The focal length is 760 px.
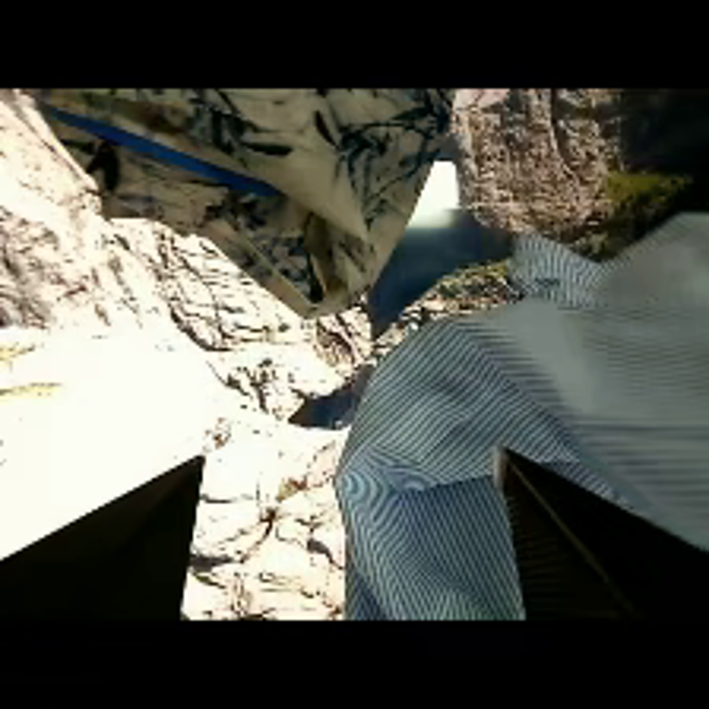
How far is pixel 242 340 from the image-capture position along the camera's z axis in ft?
1.572

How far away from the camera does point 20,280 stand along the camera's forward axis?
440 millimetres

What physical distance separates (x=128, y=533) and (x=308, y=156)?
36.5cm

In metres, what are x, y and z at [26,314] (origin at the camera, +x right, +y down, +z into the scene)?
(-0.176, -0.030, 0.439)

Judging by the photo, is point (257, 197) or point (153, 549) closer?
point (153, 549)

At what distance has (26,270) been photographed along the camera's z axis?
1.448ft

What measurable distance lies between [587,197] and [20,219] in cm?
40.5

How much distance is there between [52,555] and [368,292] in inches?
16.38

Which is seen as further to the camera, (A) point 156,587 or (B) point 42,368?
(B) point 42,368

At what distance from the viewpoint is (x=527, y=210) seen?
0.565 meters

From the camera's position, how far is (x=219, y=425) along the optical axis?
1.541 feet

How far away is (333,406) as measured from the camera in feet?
1.621

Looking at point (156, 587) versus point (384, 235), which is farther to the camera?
point (384, 235)

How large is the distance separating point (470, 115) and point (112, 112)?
26.3 cm

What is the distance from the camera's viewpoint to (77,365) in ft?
1.463

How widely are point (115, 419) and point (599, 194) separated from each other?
0.398 metres

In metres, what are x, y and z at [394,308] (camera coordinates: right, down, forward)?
(0.043, -0.040, 0.519)

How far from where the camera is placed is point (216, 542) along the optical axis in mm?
463

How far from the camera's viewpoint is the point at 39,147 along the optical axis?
17.59 inches

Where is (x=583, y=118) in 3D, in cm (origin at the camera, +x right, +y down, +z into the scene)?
(19.6, -19.3, 59.0)

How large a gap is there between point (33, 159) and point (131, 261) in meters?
0.080
